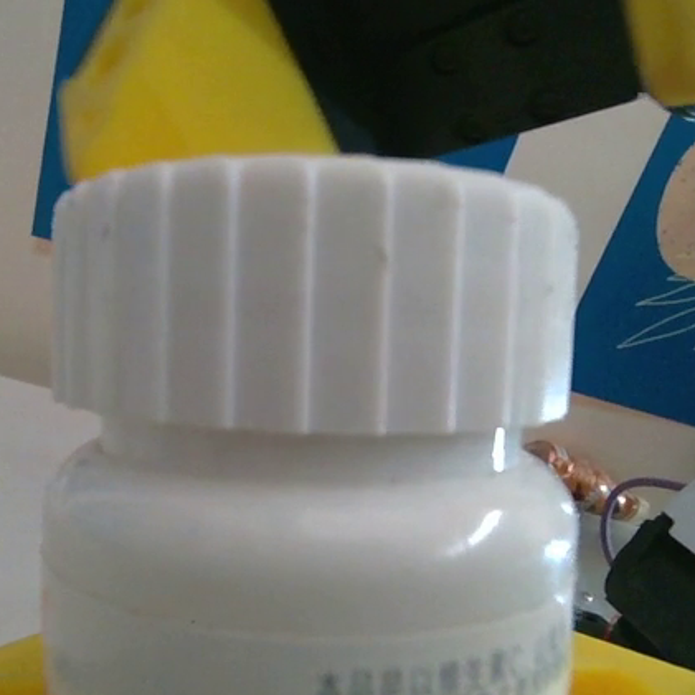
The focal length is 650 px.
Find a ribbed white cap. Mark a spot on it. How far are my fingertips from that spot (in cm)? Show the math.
Where the fingertips would meet: at (292, 636), depth: about 9.4 cm
Ribbed white cap: at (337, 296), depth: about 3.9 cm
Ahead = object depth - fingertip depth = 3.9 - 9.4 = -5.5 cm
Right of the fingertips: about 0.2 cm
Down from the fingertips: about -4.1 cm
Distance = sqrt(ahead^2 + right^2 + down^2) = sqrt((-5.5)^2 + 0.2^2 + (-4.1)^2) = 6.9 cm
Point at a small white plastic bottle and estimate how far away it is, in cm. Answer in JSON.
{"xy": [307, 548], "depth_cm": 3.9}
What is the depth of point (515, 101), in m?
0.133
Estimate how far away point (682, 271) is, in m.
0.628
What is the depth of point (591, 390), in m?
0.686
